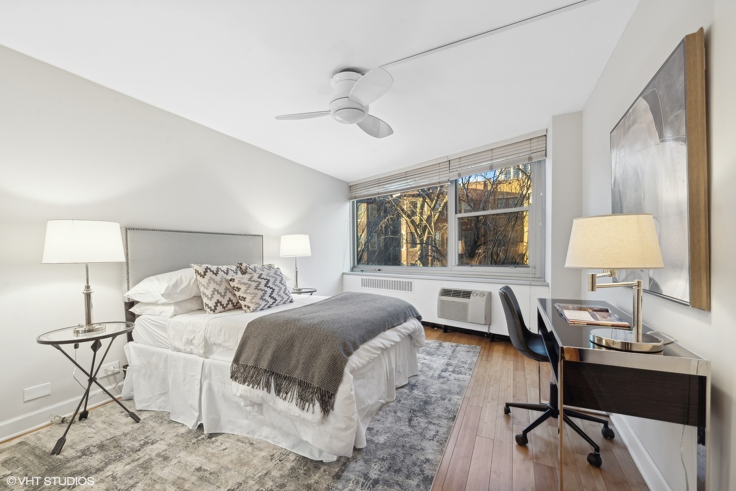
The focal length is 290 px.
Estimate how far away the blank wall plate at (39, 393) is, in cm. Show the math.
Opposite edges: (24, 395), (51, 388)
Actual size ≈ 18.6 cm
Apparent size = sqrt((51 - 24)^2 + (395 - 388)^2) = 28 px
Depth = focal length * actual size / apparent size = 290 * 18.6 / 28 = 192.6 cm
